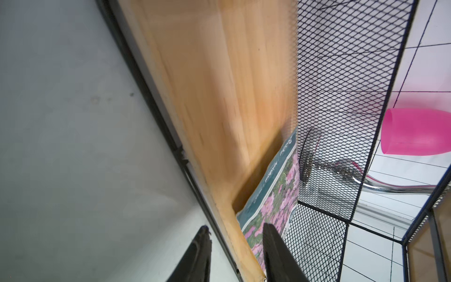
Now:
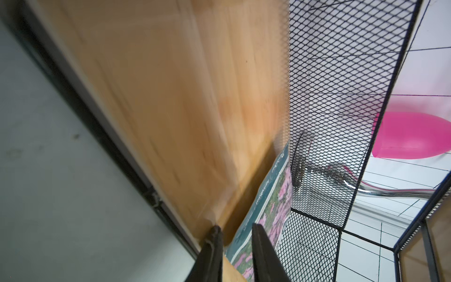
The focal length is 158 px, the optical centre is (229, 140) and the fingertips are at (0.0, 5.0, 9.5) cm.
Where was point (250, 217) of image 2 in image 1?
[259, 192]
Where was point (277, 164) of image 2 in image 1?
[285, 149]
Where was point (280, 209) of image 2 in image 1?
[287, 195]
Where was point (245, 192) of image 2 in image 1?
[255, 169]
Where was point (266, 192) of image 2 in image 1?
[274, 173]
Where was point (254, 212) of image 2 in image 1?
[263, 188]
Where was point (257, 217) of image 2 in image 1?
[266, 193]
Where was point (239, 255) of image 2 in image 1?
[248, 226]
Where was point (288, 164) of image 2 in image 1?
[295, 152]
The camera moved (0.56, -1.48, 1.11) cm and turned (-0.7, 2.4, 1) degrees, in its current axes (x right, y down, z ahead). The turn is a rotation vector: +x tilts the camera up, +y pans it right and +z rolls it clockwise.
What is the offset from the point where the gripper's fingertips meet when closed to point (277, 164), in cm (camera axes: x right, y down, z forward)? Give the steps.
Match in image 1: (285, 149)
Lens distortion: small
With the camera's turn undone = (285, 149) rotated by (0.7, -2.4, -1) degrees = (278, 146)
Shift in y = 146 - 164 = -18 px
Pixels from centre = 146 - 140 = 6 px
Depth = (focal length * move down - pixels from centre * move ahead) / shift = (158 * (-1.48) - 6 * 1.11) / (-18) = (-233.84 - 6.66) / (-18) = -240.5 / (-18) = 13.4 cm
Right of the camera = (x - centre x) * depth / focal length = (277 - 229) * 13.4 / 158 = 4.1 cm
Down from the camera = (y - centre y) * depth / focal length = (164 - 140) * 13.4 / 158 = 2.0 cm
Offset = (right, down, depth) - fingertips = (4.1, 2.0, 13.4) - (0.0, 5.0, 9.5) = (4.1, -3.0, 3.9) cm
Is that point where the fingertips would close? no
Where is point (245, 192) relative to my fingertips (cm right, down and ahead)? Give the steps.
Match in image 1: (255, 169)
Lens distortion: small, but non-square pixels can throw off triangulation
Depth by eye: about 12.2 cm
Right of the camera: about 1.2 cm
Down from the camera: about 3.7 cm
Offset = (right, down, depth) - fingertips = (1.2, 3.7, 12.2) - (0.0, 5.0, 9.5) = (1.2, -1.3, 2.7) cm
Is that point where the fingertips would close? no
